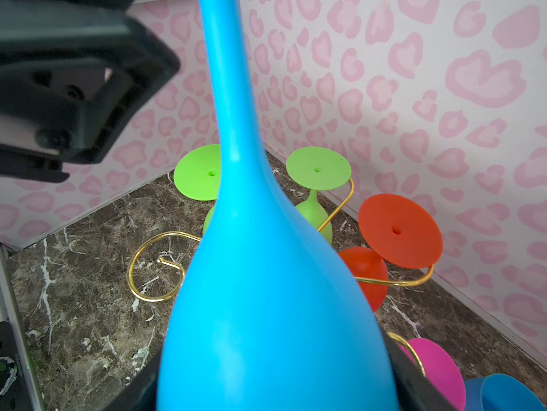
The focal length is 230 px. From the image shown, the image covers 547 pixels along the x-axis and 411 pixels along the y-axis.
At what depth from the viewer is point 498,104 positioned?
1.135ft

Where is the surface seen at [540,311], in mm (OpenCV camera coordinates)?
(520, 192, 435)

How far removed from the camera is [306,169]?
0.270m

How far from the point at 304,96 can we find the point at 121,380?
2.103ft

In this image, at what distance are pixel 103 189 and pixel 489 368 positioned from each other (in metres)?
1.009

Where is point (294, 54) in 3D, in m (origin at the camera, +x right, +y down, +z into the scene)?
(0.052, -0.350, 0.569)

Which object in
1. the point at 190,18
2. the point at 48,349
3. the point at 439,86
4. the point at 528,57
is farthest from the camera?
the point at 190,18

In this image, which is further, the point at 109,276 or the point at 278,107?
the point at 278,107

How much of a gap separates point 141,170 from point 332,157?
2.170ft

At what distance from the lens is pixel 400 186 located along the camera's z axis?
530 millimetres

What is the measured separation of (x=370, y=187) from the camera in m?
0.593

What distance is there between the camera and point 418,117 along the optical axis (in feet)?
1.430

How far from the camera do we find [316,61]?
53.4cm

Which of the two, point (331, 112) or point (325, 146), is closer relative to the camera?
point (331, 112)

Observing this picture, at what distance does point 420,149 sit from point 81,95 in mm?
525

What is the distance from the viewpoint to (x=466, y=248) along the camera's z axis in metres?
0.485

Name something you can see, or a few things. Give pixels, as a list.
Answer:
- red glass (399, 231)

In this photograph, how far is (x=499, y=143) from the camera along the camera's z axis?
36.5 cm
